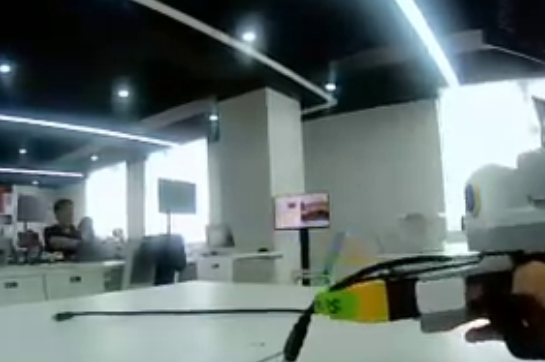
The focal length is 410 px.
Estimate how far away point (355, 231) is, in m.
5.366
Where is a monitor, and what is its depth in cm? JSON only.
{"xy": [299, 211], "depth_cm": 420.5}
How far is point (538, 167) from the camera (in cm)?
24.2
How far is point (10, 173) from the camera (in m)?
5.893
